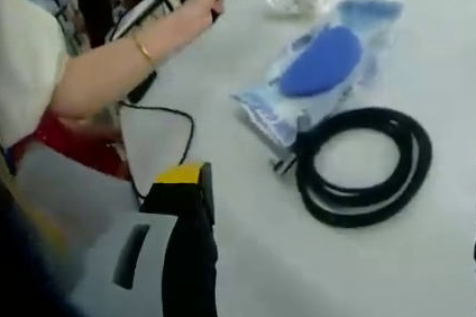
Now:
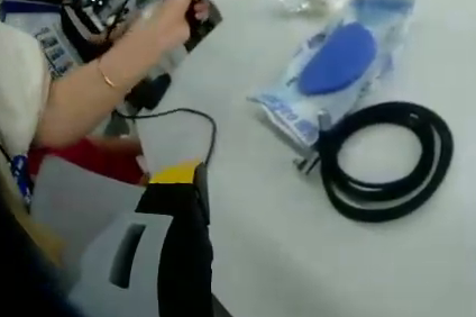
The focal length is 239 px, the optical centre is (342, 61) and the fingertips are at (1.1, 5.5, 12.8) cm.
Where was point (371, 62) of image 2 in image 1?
[354, 66]
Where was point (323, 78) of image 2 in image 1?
[306, 80]
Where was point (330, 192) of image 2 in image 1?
[305, 195]
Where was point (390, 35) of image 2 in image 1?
[375, 40]
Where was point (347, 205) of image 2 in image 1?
[321, 209]
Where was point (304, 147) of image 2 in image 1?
[282, 148]
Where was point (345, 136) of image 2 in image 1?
[323, 139]
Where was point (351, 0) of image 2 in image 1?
[339, 4]
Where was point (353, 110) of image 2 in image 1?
[333, 113]
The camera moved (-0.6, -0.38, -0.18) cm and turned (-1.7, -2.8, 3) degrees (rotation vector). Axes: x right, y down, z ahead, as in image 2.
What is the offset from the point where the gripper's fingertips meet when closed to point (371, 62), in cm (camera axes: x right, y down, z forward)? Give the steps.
Same point in image 1: (354, 66)
Lens distortion: small
Without the rotation = (354, 66) rotated by (1.7, 2.8, -3) degrees = (366, 58)
Disparity in x = 366 - 371 = -5 px, too small to triangulate
Depth ≈ 25.4 cm
Right of the camera = (x - centre x) · depth / focal length = (371 - 342) · 25.4 / 239 = 3.1 cm
Down from the camera = (y - centre y) · depth / focal length = (62 - 61) · 25.4 / 239 = 0.1 cm
From the fingertips = (right, down, depth) - fingertips = (3.1, 0.1, 25.4) - (1.1, 5.5, 12.8) = (2.0, -5.4, 12.6) cm
Is that point where the fingertips would close? no
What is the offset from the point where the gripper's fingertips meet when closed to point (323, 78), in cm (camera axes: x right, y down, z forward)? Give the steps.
Same point in image 1: (306, 80)
Lens distortion: small
Without the rotation = (306, 80) rotated by (1.7, 2.8, -3) degrees = (319, 74)
Disparity in x = 319 - 323 = -4 px, too small to triangulate
Depth ≈ 26.3 cm
Right of the camera = (x - centre x) · depth / focal length = (323 - 342) · 26.3 / 239 = -2.1 cm
Down from the camera = (y - centre y) · depth / focal length = (78 - 61) · 26.3 / 239 = 1.9 cm
From the fingertips = (right, down, depth) - fingertips = (-2.1, 1.9, 26.3) - (1.1, 5.5, 12.8) = (-3.2, -3.6, 13.5) cm
Is that point where the fingertips would close? no
